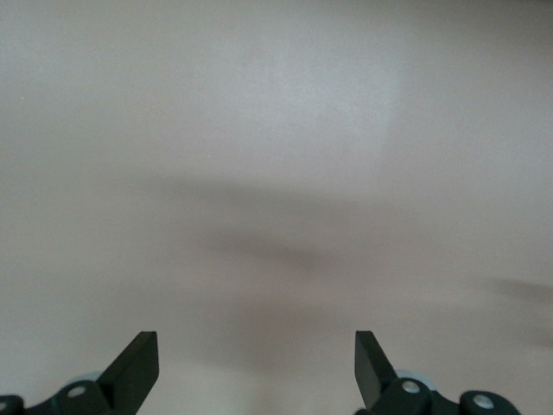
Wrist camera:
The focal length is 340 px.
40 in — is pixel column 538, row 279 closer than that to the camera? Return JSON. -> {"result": true}
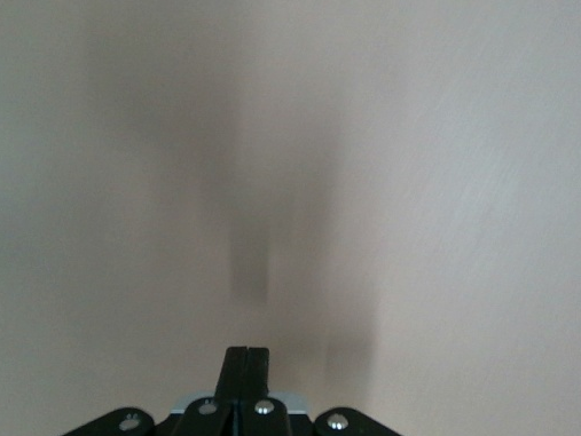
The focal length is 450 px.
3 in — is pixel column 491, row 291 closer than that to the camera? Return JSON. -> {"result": false}
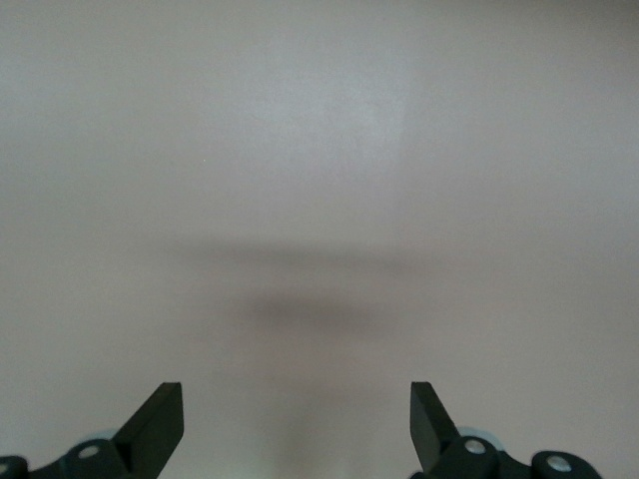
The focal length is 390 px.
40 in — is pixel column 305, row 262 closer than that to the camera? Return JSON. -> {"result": true}
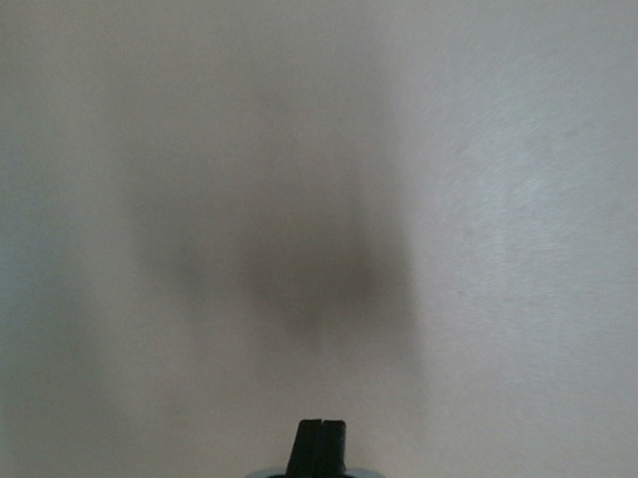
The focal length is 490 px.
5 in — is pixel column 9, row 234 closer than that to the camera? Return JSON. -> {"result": false}
